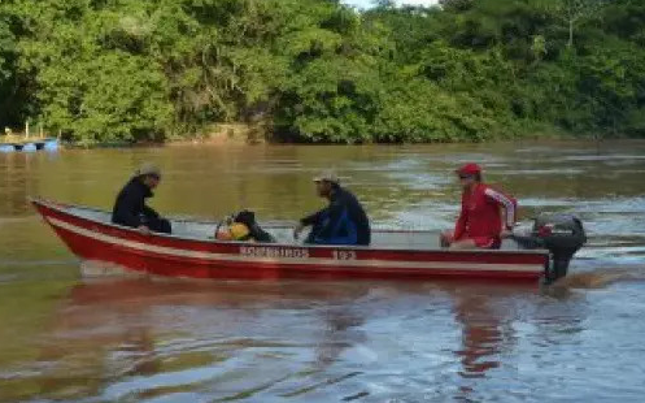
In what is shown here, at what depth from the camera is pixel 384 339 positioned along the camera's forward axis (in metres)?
8.74

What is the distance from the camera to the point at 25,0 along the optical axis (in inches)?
1807

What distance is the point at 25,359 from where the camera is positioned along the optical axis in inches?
314

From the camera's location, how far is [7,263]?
13.2 m

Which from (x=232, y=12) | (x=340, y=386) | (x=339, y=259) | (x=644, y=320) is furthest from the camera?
(x=232, y=12)

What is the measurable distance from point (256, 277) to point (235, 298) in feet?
2.35

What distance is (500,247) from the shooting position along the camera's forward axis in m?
11.4

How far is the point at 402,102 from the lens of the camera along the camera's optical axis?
2192 inches

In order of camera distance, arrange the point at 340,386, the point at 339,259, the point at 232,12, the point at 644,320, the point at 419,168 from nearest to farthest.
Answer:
the point at 340,386
the point at 644,320
the point at 339,259
the point at 419,168
the point at 232,12

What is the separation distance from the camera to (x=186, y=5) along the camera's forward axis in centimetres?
4732

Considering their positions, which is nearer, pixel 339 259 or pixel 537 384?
pixel 537 384

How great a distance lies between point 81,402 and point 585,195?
18.2 m

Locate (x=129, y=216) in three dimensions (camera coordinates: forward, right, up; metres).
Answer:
(11.49, -2.16, -0.17)

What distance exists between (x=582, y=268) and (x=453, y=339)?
171 inches

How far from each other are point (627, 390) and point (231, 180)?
21.0m

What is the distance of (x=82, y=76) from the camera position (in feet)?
150

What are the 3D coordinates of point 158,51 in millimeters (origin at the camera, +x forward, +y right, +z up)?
(47215, -7495, 6871)

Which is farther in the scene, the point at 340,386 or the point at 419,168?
the point at 419,168

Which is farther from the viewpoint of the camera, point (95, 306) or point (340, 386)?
point (95, 306)

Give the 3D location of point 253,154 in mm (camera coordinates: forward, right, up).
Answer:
(42175, -2812, 1936)

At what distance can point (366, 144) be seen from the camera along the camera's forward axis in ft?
173

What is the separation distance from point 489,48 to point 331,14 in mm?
15364

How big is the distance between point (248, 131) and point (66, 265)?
3842 cm
